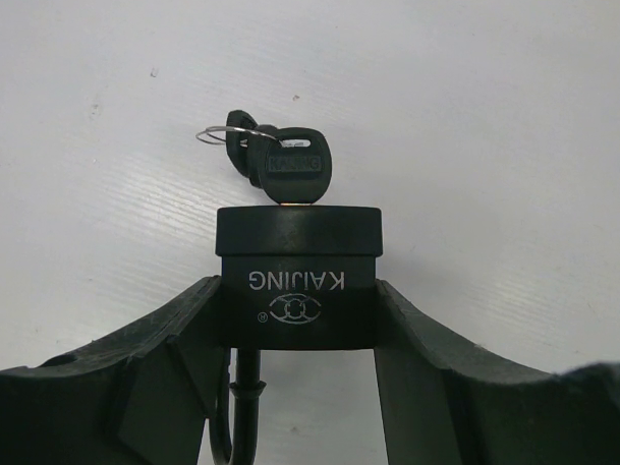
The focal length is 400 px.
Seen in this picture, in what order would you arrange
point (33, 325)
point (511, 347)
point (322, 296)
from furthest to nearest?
point (511, 347) → point (33, 325) → point (322, 296)

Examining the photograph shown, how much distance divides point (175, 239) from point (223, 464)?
113 mm

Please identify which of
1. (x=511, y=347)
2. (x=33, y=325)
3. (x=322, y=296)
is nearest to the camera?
(x=322, y=296)

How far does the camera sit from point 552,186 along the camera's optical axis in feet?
0.75

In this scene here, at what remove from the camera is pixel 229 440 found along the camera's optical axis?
0.470ft

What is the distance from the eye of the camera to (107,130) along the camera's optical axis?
0.21 m

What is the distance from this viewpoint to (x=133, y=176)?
0.21m

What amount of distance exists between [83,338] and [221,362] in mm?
111

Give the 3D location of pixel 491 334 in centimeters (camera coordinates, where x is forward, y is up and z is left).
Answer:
(22.1, -5.7, -10.2)

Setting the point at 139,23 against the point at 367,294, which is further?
the point at 139,23

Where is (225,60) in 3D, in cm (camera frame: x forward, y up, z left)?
(21.8, 9.3, 4.6)

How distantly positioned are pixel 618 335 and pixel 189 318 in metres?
0.25

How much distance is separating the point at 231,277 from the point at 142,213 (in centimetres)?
10.4

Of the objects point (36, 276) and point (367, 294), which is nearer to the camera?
point (367, 294)

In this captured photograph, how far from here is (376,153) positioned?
222mm

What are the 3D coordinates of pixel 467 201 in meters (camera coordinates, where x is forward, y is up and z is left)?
(0.224, 0.017, -0.089)

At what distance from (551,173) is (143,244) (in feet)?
0.76

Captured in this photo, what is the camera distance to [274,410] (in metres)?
0.21

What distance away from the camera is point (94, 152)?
209 millimetres

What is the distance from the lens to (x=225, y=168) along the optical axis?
0.703ft

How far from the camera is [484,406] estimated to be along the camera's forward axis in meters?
0.05

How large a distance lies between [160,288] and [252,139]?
0.340 ft

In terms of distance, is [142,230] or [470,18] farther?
[470,18]
